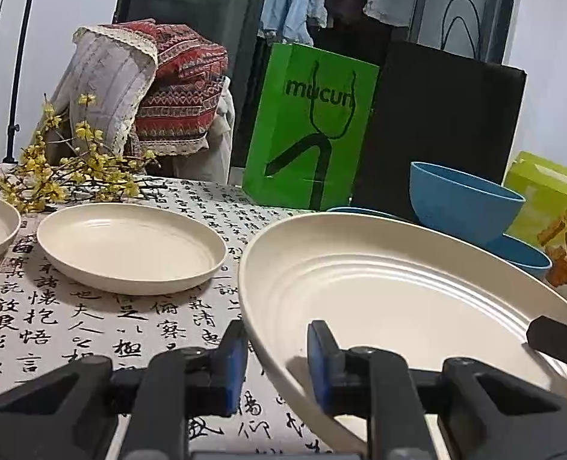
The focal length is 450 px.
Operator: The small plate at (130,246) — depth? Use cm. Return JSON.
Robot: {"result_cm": 48.0}
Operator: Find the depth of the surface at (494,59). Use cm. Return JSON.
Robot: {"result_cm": 265.3}
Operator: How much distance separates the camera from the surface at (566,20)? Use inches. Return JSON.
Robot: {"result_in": 97.3}
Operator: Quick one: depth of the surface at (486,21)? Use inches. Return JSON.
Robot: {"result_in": 100.8}
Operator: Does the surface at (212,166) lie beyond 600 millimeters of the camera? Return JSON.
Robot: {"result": true}
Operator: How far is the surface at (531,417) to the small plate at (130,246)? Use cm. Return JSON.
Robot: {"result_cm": 46.7}
